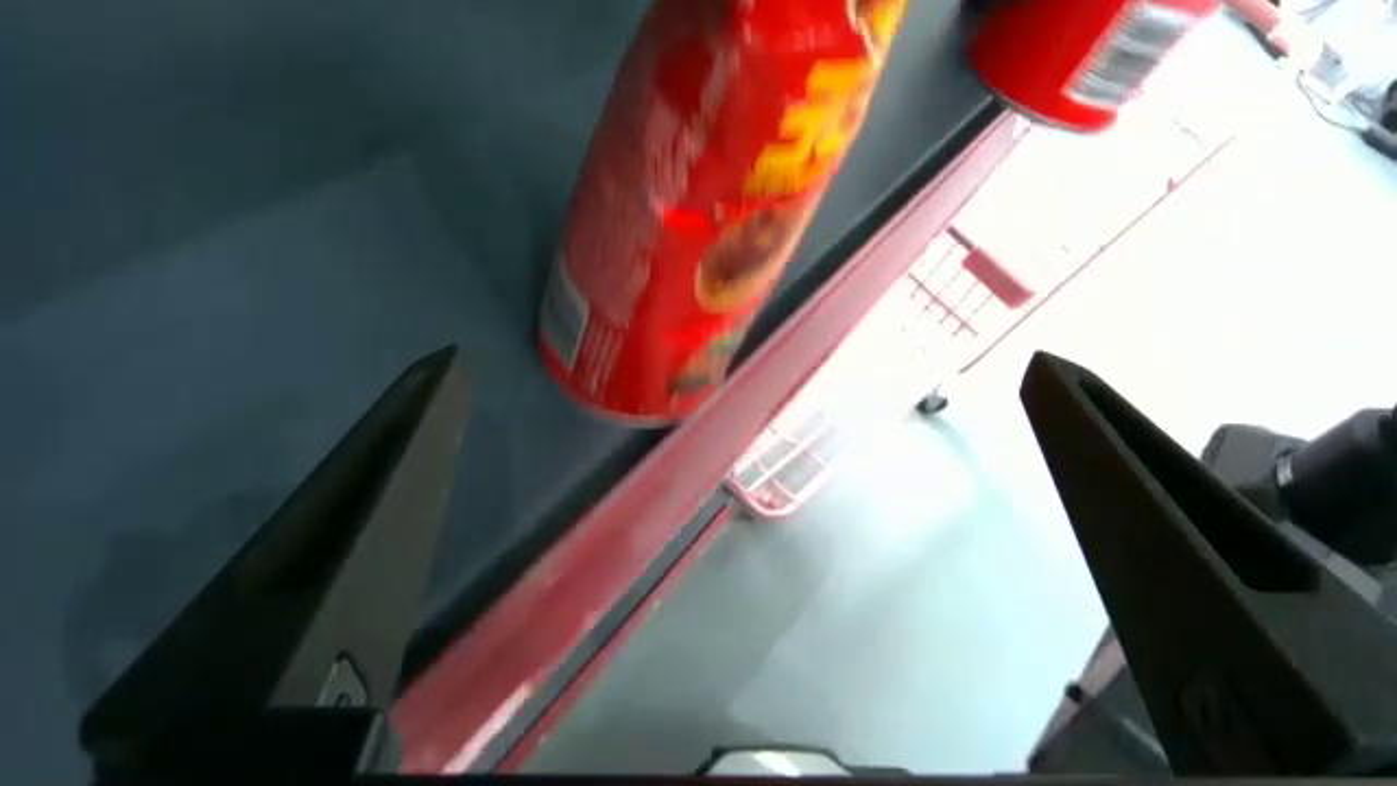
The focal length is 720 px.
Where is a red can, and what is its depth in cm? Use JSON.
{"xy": [730, 121], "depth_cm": 14.6}
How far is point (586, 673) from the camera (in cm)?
101.9
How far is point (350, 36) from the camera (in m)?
0.277
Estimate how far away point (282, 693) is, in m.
0.068
